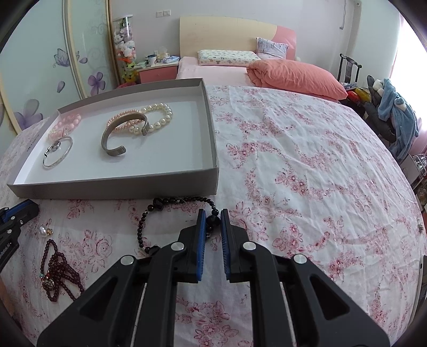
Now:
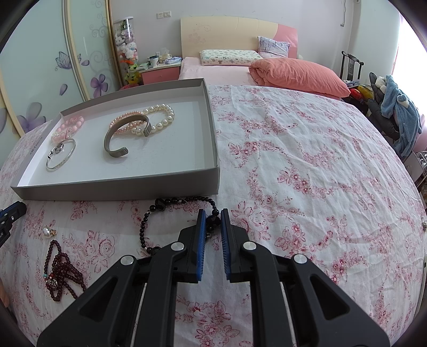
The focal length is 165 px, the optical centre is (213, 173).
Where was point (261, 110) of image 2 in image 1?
[259, 111]
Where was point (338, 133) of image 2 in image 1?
[335, 136]
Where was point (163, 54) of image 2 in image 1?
[161, 53]
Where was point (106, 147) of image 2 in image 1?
[104, 145]
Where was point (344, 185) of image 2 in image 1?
[341, 187]
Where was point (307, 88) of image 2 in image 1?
[304, 90]
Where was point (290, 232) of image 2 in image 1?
[287, 232]
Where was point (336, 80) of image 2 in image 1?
[333, 82]
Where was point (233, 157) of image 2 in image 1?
[231, 158]
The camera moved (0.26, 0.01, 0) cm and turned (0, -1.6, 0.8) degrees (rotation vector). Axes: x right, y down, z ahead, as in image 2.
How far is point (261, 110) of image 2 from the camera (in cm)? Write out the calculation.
Match in image 1: (259, 111)
Lens distortion: too large to triangulate
Depth by eye ≈ 23.5 cm
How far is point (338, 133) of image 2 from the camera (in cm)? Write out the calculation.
Match in image 1: (335, 136)
Lens distortion: too large to triangulate
Depth by eye ≈ 21.2 cm
